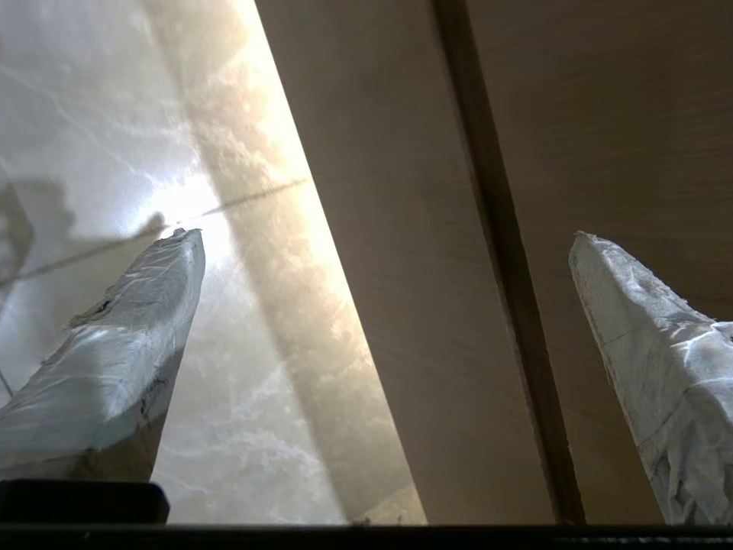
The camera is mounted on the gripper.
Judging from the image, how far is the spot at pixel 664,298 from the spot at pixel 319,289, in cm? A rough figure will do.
55 centimetres.
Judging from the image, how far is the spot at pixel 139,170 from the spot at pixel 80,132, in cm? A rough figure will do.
7 centimetres.
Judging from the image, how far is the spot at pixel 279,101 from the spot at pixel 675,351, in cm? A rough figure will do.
58 centimetres.
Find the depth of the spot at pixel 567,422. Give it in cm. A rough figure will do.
31 centimetres.
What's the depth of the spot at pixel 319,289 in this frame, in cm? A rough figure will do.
63 centimetres.
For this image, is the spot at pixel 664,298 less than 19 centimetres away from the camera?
Yes.
